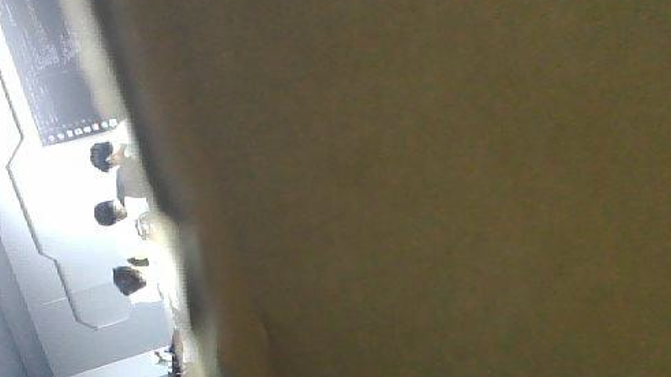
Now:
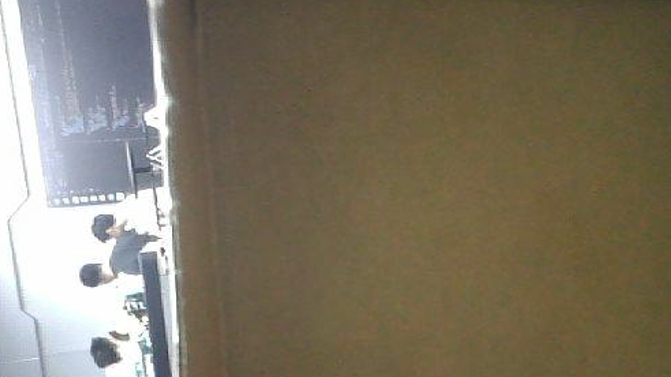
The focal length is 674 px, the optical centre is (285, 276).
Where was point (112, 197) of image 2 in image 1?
[106, 124]
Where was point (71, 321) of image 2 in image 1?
[90, 256]
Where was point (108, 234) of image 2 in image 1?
[108, 162]
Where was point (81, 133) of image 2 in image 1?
[57, 63]
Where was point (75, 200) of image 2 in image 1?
[70, 133]
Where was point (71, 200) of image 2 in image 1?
[66, 134]
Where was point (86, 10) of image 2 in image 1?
out of view
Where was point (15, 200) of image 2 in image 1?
[9, 143]
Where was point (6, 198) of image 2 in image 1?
[0, 143]
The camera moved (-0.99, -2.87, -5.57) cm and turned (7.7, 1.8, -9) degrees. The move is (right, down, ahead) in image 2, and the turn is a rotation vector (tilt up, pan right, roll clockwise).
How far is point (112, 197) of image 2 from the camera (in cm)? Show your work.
Same point in image 1: (106, 124)
Lens distortion: small
Corrected for the turn = (106, 124) rotated by (-7.7, -1.8, 9) degrees = (106, 189)
Shift in y = 189 − 197 = -8 px, too small to triangulate
Estimated depth ≈ 316.9 cm
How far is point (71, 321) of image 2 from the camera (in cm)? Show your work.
Same point in image 1: (90, 256)
Lens distortion: small
Corrected for the turn = (90, 256) rotated by (-7.7, -1.8, 9) degrees = (65, 314)
Shift in y = 314 − 321 = -7 px, too small to triangulate
Estimated depth ≈ 322.8 cm
